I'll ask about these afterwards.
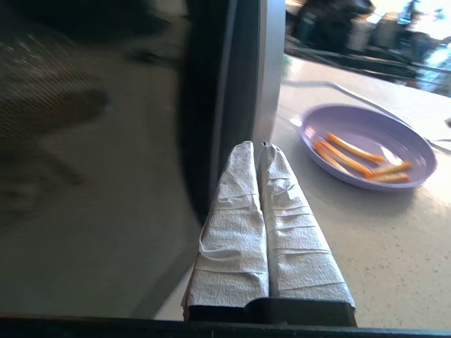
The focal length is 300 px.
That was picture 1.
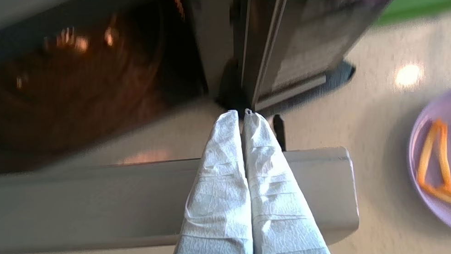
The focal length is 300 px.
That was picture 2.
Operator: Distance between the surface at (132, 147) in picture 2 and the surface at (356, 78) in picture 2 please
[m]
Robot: ~0.334 metres
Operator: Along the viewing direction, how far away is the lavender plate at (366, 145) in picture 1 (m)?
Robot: Looks like 0.478 metres.
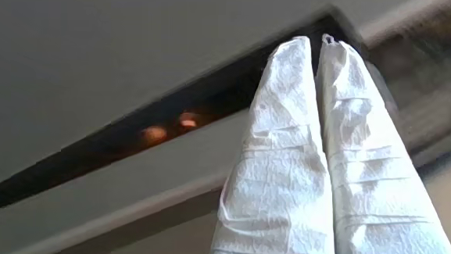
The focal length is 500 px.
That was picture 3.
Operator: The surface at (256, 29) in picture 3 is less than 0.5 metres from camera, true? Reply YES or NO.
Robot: YES
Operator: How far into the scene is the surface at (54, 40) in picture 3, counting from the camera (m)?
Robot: Estimated at 0.348 metres.
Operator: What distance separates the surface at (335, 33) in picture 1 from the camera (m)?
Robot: It's about 1.038 metres away.
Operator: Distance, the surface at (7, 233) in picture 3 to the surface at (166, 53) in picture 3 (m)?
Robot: Just about 0.135 metres.
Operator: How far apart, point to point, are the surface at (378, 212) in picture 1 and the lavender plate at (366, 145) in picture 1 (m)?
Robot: I'd say 0.129 metres.
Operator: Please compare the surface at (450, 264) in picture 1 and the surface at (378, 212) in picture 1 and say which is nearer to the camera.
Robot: It looks like the surface at (450, 264) in picture 1 is nearer.
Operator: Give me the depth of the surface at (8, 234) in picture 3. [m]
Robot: Approximately 0.294 metres.
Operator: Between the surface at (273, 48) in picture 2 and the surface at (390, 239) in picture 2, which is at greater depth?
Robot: The surface at (390, 239) in picture 2 is deeper.
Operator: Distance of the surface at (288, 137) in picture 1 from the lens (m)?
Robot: Depth: 0.496 metres.
